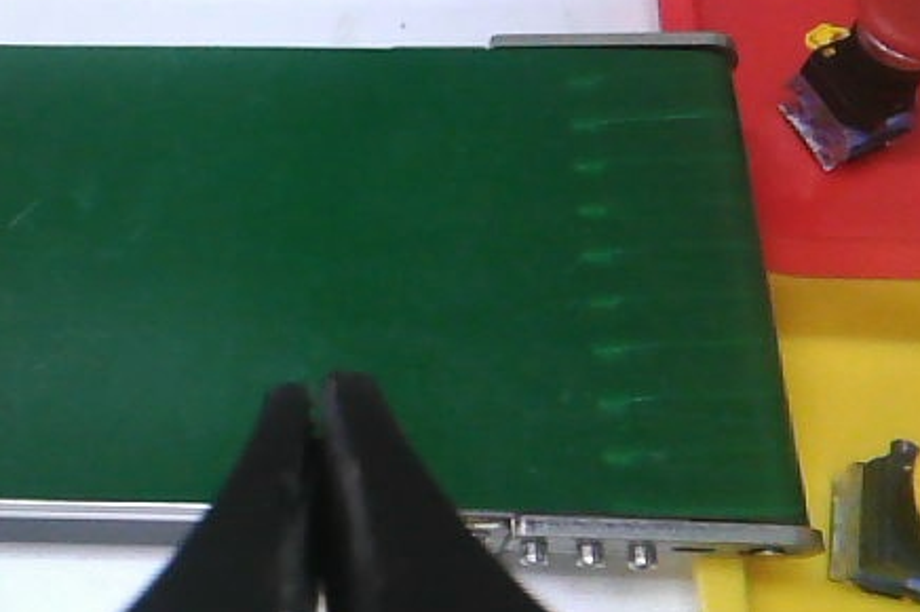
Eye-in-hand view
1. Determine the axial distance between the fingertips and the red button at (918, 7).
23.3 cm
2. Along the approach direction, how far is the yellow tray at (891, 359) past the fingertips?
21.5 cm
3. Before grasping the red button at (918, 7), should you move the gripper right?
yes
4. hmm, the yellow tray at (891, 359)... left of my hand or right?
right
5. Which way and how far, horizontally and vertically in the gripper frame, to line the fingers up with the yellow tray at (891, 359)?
right by 19.1 cm; down by 11.2 cm
